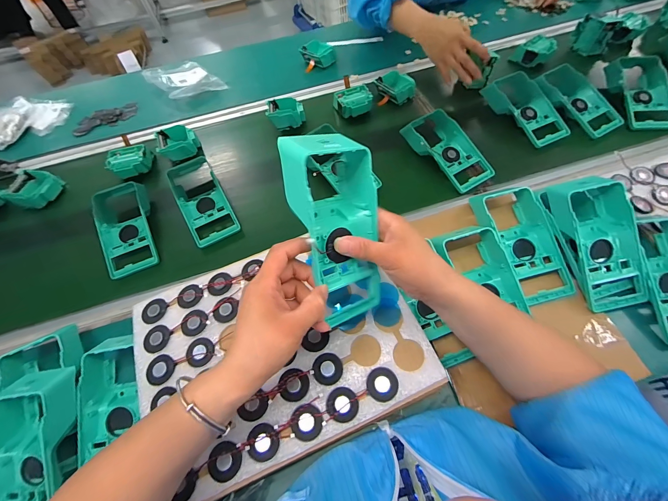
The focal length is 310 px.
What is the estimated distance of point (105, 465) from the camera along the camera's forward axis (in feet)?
0.796

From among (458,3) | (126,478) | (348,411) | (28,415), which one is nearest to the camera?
(126,478)

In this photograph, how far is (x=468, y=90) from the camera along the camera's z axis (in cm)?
72.1

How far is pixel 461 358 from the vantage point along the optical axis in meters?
0.409

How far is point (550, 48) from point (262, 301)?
36.46 inches

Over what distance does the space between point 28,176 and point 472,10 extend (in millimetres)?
1273

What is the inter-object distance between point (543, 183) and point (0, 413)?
2.940 feet

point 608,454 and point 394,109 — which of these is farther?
point 394,109

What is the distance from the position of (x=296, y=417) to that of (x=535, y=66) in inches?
37.22

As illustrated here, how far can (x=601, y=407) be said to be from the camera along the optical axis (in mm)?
274

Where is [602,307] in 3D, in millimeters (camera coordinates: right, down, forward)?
(378, 81, 431)

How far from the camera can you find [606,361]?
1.311ft

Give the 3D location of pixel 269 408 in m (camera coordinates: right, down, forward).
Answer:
(-0.069, 0.172, 0.332)

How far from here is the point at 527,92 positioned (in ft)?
2.151

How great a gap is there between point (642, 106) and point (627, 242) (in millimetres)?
411

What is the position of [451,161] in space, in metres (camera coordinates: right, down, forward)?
(0.227, -0.173, 0.590)

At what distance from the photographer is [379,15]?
74.7 cm

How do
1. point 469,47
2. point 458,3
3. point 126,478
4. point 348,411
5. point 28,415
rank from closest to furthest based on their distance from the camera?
point 126,478, point 348,411, point 28,415, point 469,47, point 458,3

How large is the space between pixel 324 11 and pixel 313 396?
2.692 meters

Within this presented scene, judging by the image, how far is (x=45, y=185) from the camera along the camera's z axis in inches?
26.06

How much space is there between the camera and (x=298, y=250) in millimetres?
281

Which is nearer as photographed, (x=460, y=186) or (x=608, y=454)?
(x=608, y=454)

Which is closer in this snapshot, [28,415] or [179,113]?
[28,415]
